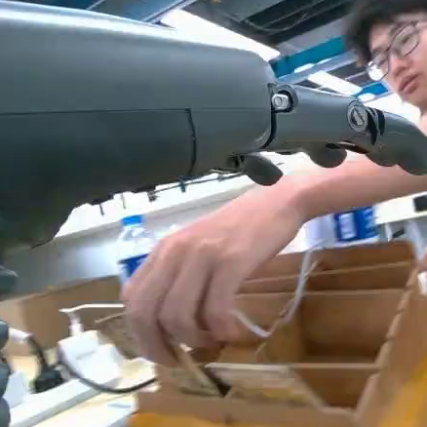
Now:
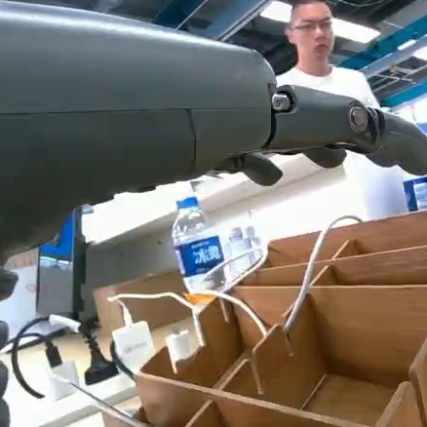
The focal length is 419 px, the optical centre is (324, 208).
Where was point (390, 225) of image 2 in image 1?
[349, 252]
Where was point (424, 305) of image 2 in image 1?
[384, 302]
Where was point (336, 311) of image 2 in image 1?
[320, 309]
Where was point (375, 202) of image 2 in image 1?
[310, 227]
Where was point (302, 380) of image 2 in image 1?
[294, 358]
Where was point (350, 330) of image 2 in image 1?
[330, 322]
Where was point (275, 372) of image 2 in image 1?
[280, 352]
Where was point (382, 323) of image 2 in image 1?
[355, 315]
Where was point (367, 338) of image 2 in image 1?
[342, 326]
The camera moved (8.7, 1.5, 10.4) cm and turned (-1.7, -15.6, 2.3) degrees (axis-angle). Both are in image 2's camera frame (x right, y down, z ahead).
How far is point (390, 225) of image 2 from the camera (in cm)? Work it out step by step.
Same point in image 1: (349, 252)
Lens distortion: small
Without the rotation = (349, 252) rotated by (1.7, 15.6, -2.3) degrees = (470, 238)
Parallax in x = 470 - 390 = 80 px
Pixels from centre = 470 - 324 = 146 px
Depth = (focal length × move right - pixels from centre × move ahead) / parallax = (419 × 8.7 - 146 × 10.4) / 80 = (3645.3 - 1518.4) / 80 = 2126.9 / 80 = 26.6 cm
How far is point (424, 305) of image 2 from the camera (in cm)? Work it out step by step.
Same point in image 1: (384, 302)
Lens distortion: small
Without the rotation = (384, 302) rotated by (1.7, 15.6, -2.3) degrees = (511, 291)
Parallax in x = 511 - 424 = 87 px
Pixels from centre = 511 - 324 = 187 px
Depth = (focal length × move right - pixels from centre × move ahead) / parallax = (419 × 8.7 - 187 × 10.4) / 87 = (3645.3 - 1944.8) / 87 = 1700.5 / 87 = 19.5 cm
